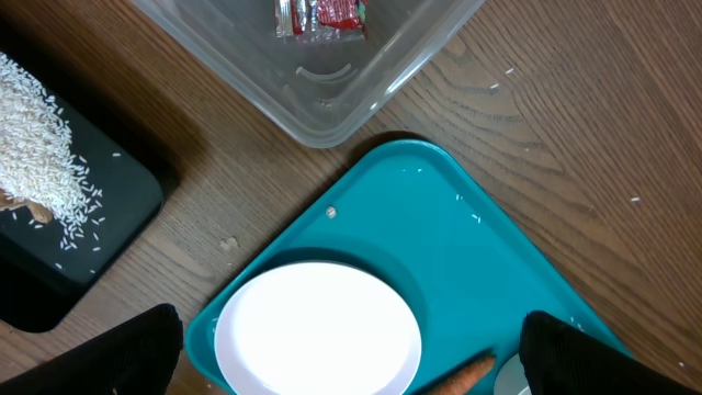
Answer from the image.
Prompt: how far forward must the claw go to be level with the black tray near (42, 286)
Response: 0.177 m

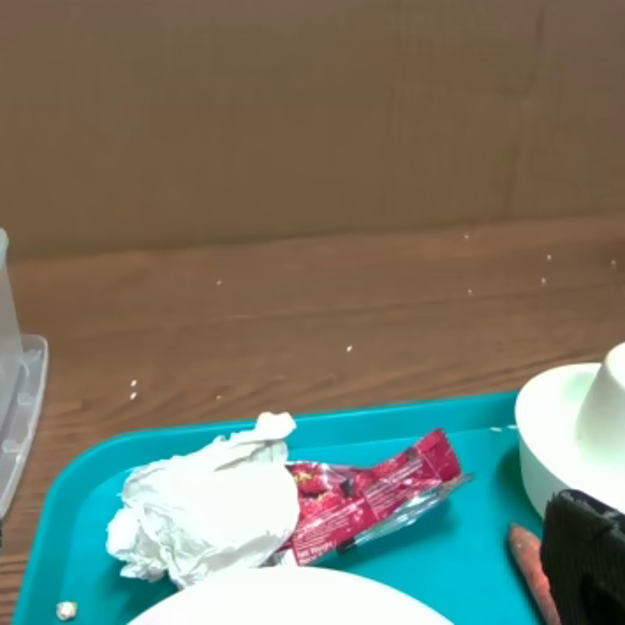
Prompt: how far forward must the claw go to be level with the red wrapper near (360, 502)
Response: 0.139 m

